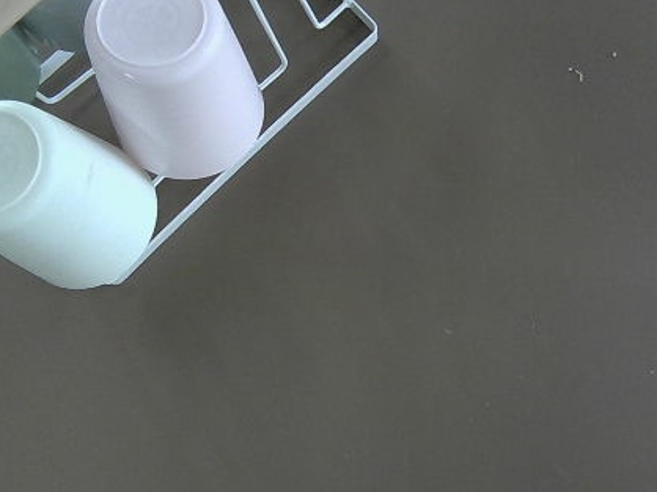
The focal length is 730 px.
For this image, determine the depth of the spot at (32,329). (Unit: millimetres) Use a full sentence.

The spot at (32,329) appears at a camera distance of 452mm.

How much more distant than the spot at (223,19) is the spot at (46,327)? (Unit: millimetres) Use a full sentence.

With the spot at (223,19) set to zero depth, the spot at (46,327) sits at 146mm.

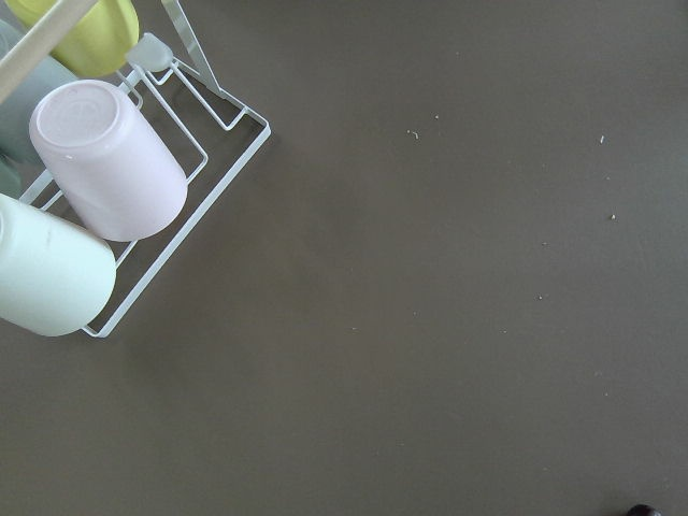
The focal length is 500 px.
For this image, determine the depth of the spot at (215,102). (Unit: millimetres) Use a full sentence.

The spot at (215,102) appears at a camera distance of 447mm.

